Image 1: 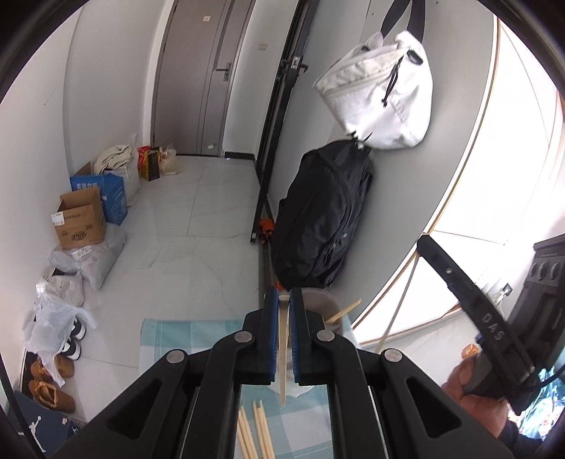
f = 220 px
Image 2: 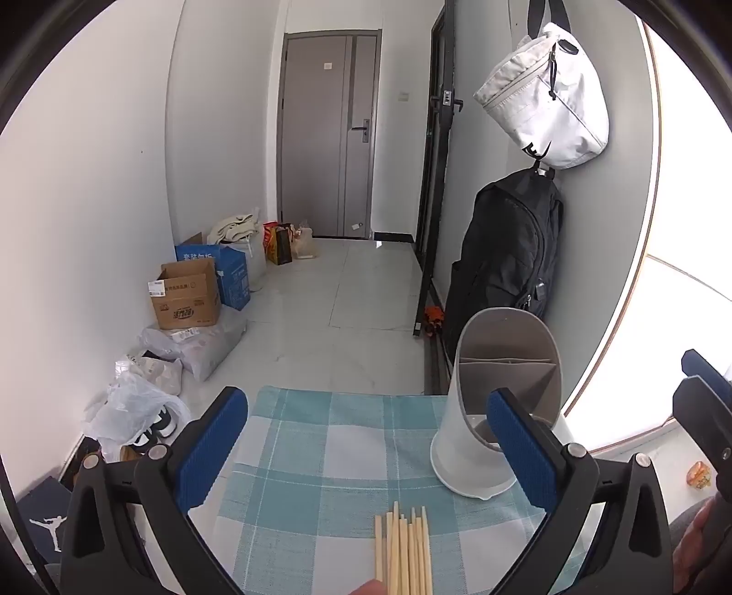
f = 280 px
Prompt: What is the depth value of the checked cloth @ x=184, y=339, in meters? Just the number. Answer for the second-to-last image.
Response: 0.355

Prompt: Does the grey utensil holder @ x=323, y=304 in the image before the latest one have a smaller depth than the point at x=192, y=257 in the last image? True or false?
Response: true

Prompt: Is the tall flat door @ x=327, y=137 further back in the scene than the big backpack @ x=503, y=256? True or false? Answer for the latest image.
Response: true

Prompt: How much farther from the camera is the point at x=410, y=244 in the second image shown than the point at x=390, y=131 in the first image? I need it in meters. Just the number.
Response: 2.108

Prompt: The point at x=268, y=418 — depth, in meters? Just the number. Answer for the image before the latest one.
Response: 0.276

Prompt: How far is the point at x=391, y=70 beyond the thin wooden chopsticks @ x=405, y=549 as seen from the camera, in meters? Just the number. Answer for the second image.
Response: 1.509

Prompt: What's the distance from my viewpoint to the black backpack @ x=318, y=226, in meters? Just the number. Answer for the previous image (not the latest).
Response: 0.505

